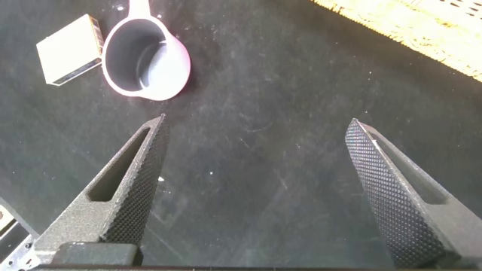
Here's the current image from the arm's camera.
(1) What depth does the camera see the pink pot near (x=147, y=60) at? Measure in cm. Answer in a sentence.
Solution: The z-distance from the camera to the pink pot near (x=147, y=60) is 31.9 cm.
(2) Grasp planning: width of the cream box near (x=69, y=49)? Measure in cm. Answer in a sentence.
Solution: The breadth of the cream box near (x=69, y=49) is about 6.6 cm.
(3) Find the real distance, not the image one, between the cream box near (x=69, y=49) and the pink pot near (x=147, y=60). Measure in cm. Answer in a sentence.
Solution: The cream box near (x=69, y=49) and the pink pot near (x=147, y=60) sit about 11.5 cm from each other.
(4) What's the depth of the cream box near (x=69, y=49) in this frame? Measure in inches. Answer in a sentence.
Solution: In camera coordinates, the cream box near (x=69, y=49) has a depth of 13.1 in.
